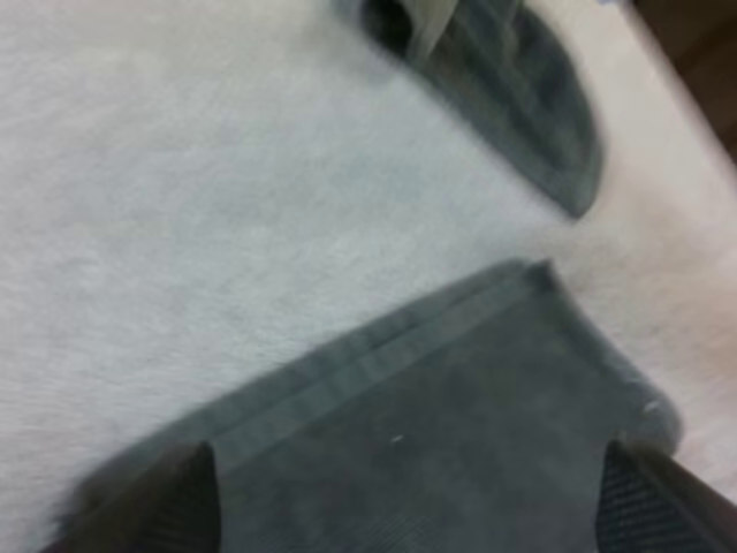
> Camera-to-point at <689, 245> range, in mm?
398
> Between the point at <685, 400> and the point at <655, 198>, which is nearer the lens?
point at <685, 400>
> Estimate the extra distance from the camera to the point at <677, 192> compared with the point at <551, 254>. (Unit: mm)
83
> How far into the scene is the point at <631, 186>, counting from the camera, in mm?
392
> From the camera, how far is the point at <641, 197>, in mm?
393
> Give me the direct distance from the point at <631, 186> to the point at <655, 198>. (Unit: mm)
20
